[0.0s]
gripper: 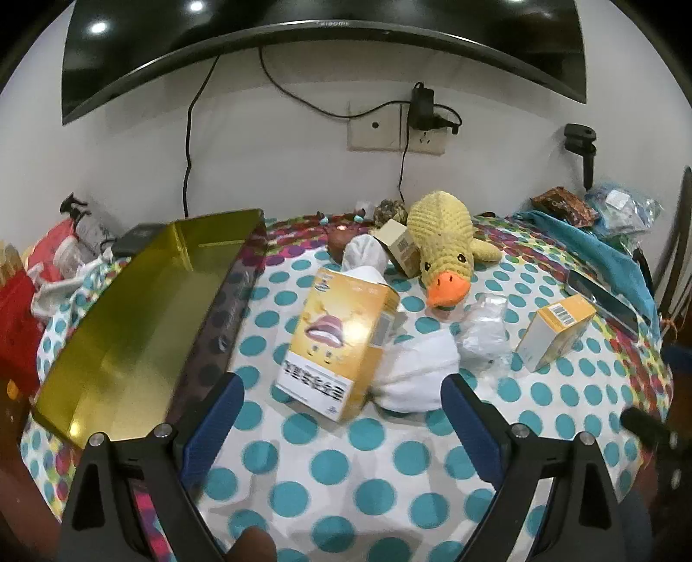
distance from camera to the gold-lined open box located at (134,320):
0.234 m
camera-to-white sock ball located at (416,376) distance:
0.154 m
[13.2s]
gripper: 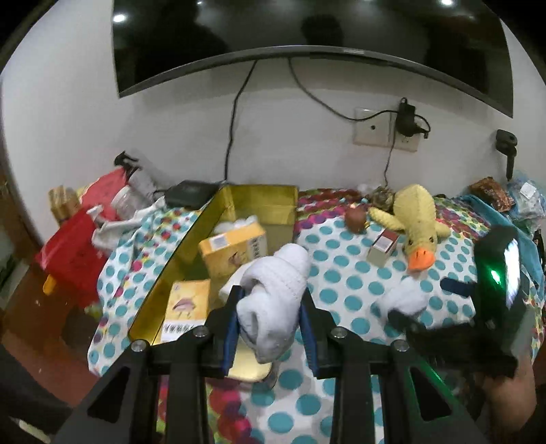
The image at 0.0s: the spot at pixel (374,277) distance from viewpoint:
0.226 m
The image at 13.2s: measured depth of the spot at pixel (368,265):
0.291 m
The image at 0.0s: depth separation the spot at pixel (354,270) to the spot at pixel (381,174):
0.190 m
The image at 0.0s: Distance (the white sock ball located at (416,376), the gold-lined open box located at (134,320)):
0.292 m
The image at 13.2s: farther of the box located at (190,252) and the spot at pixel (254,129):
the spot at pixel (254,129)
